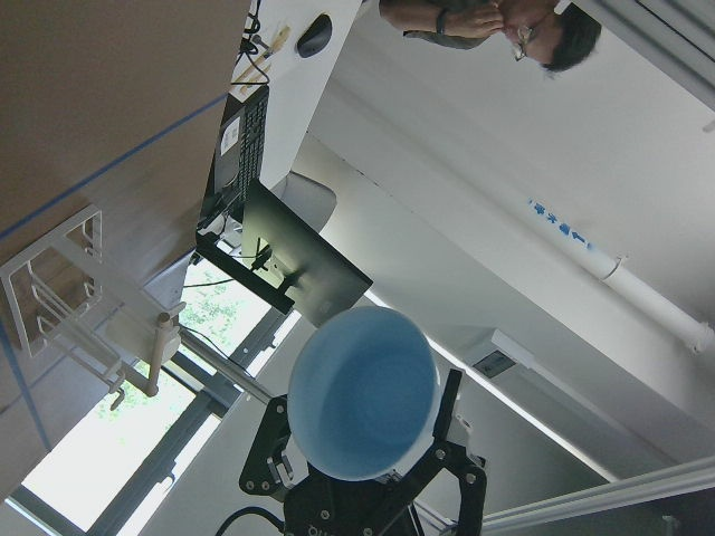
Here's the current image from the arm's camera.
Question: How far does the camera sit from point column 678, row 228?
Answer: 2.75 m

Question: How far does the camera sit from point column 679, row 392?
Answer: 2.53 m

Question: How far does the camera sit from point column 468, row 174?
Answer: 2.56 m

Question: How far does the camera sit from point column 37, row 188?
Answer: 0.51 m

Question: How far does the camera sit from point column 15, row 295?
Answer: 0.55 m

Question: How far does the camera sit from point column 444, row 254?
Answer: 2.54 m

